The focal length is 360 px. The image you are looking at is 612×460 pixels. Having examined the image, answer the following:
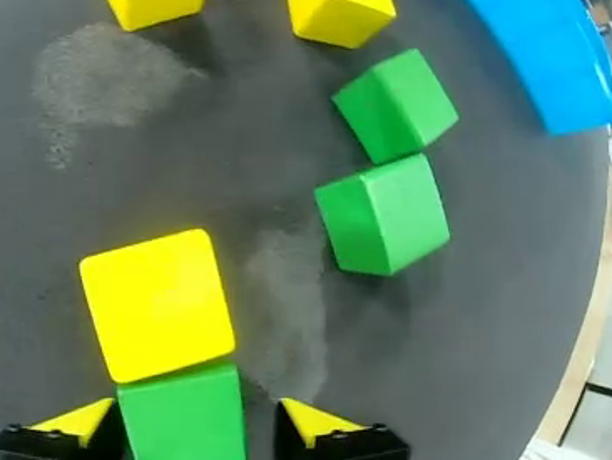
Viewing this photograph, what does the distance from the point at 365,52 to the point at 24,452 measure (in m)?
0.177

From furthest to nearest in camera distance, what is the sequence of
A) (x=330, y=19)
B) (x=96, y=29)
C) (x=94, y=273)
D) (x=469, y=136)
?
(x=469, y=136) > (x=330, y=19) > (x=96, y=29) > (x=94, y=273)

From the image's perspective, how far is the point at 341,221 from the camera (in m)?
0.112

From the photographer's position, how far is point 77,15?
90 millimetres

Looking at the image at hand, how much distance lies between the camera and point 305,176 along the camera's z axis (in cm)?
11.9

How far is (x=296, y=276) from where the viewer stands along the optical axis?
0.376 feet

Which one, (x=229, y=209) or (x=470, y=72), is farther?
(x=470, y=72)

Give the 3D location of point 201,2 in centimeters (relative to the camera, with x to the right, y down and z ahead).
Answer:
(-3.0, -8.3, 10.4)

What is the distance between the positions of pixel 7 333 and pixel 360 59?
0.164 m

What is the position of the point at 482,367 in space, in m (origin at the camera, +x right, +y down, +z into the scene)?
(0.095, 0.064, 0.156)

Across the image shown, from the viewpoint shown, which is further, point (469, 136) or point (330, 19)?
point (469, 136)

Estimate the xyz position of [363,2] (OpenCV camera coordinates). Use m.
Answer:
(0.026, -0.082, 0.108)

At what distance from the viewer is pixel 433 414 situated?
140mm

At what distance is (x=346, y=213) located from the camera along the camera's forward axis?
108 millimetres

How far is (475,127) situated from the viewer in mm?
165

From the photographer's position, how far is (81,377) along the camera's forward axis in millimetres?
82

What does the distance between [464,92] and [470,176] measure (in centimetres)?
4.7

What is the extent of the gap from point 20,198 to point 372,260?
0.352 feet

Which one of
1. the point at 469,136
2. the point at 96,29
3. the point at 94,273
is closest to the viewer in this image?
the point at 94,273

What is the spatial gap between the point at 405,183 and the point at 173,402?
0.281 ft

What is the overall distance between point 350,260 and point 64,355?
0.310 ft

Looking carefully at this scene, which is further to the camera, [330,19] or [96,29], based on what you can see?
[330,19]

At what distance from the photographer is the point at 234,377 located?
0.245 ft
